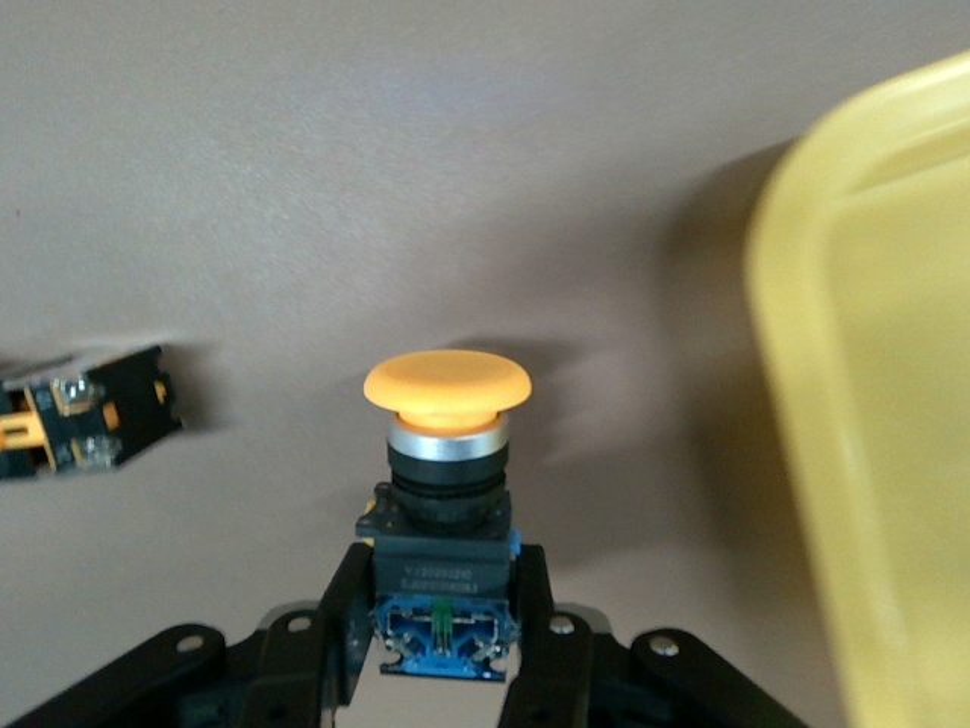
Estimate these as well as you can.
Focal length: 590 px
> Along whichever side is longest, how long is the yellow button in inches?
1.4 inches
